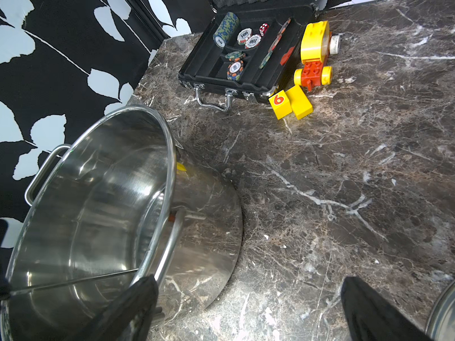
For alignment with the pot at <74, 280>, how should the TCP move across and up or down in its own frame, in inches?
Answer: 9.9 to the left, 6.4 down
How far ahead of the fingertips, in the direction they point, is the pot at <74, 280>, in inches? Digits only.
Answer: 4.7
